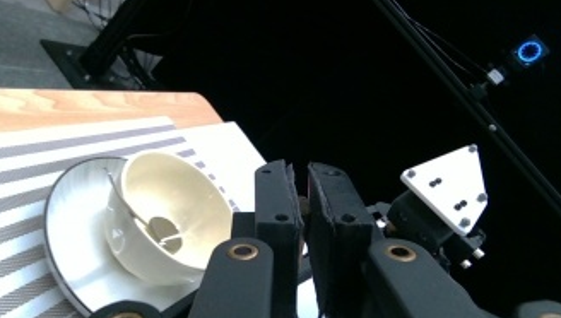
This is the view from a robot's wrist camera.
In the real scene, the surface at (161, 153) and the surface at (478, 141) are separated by 114cm, point to point.
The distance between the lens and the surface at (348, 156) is 137cm.
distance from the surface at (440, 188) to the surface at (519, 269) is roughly 122cm
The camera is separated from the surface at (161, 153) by 33cm.
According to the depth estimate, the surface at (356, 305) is 8cm from the camera.
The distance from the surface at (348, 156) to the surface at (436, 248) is 113cm.
